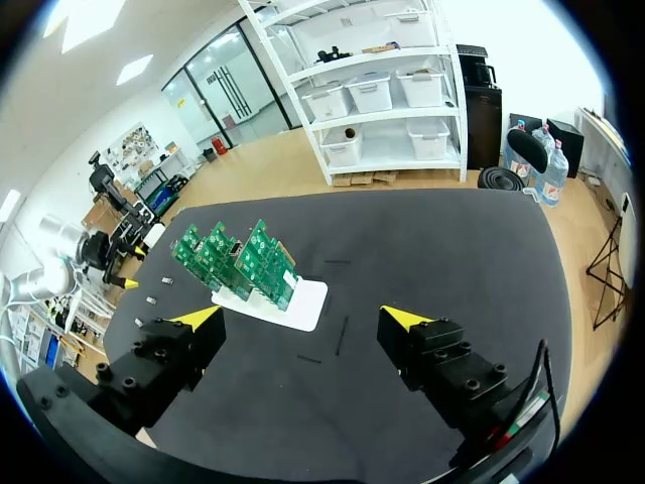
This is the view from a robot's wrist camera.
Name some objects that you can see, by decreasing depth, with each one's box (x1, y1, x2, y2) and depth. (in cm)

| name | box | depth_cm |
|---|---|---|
| white metal shelf | [329, 136, 461, 174] | 153.4 |
| white plastic storage bin | [320, 126, 363, 166] | 151.7 |
| white plastic storage bin | [301, 82, 352, 121] | 121.7 |
| white plastic storage bin | [406, 118, 449, 159] | 117.0 |
| white metal shelf | [311, 97, 460, 131] | 109.3 |
| white plastic storage bin | [345, 72, 392, 114] | 107.9 |
| white plastic storage bin | [396, 69, 443, 108] | 92.6 |
| green circuit board | [172, 222, 252, 300] | 26.3 |
| green circuit board | [236, 220, 297, 311] | 24.2 |

